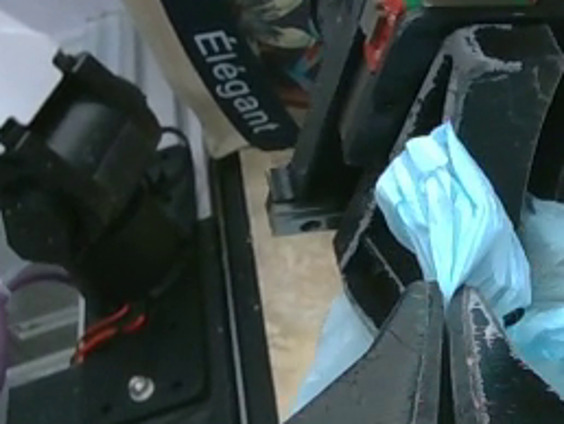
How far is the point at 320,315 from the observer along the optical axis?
1.602ft

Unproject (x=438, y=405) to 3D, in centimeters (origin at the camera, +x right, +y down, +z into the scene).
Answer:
(1.7, 2.1, 9.2)

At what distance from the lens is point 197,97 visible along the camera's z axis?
57.0 cm

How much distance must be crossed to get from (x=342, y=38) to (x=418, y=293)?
2.68 inches

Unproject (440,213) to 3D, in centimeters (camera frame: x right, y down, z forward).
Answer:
(2.7, 0.0, 14.2)

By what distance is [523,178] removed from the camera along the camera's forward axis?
0.17 m

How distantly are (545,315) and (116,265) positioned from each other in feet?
1.22

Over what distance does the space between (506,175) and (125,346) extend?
14.57 inches

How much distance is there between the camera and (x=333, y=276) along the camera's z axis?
50.2 cm

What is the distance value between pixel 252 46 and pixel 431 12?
0.34m

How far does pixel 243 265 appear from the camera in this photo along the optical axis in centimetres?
53.0

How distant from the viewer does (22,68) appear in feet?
1.40

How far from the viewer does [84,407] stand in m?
0.49

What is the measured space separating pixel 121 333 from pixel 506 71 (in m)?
0.40

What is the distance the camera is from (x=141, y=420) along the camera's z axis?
0.48 metres

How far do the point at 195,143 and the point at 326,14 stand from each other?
399 mm

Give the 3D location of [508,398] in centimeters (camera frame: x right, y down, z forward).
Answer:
(2.4, 2.0, 9.0)

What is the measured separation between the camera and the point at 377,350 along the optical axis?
110mm
